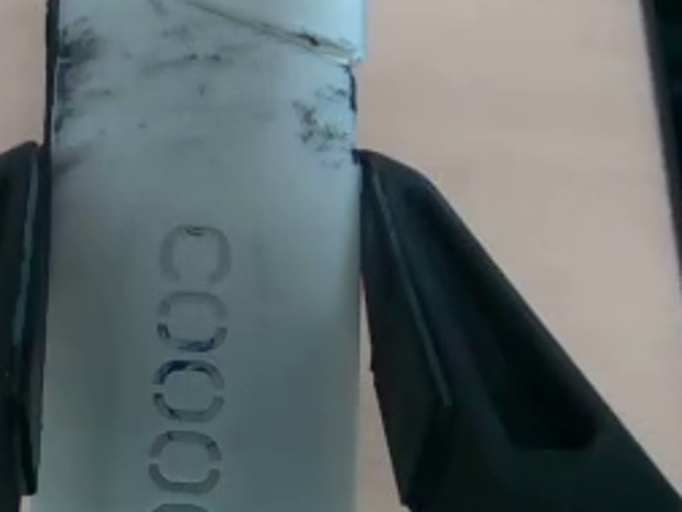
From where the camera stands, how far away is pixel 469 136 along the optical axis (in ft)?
1.117

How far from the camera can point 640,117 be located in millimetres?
353

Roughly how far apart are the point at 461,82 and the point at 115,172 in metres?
0.249

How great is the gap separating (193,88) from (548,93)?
0.823ft

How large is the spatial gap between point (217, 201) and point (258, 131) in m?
0.012

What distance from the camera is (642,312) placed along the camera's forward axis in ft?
1.058

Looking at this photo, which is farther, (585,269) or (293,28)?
(585,269)

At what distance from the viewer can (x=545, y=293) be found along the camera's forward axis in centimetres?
31.9

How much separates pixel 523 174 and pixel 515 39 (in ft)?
0.196

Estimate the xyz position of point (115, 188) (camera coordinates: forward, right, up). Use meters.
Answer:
(0.118, -0.031, 0.009)

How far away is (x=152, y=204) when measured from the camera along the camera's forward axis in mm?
119

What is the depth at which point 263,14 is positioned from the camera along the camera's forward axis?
4.97 inches

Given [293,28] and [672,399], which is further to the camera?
[672,399]

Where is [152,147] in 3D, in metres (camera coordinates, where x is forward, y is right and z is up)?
(0.121, -0.026, 0.015)

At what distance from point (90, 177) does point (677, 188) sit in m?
0.268

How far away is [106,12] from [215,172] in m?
0.028

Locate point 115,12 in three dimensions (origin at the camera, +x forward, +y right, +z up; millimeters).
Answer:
(123, -32, 35)

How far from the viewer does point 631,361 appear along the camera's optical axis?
1.033 ft

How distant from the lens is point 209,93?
12.5cm

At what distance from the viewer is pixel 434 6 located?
0.363 meters
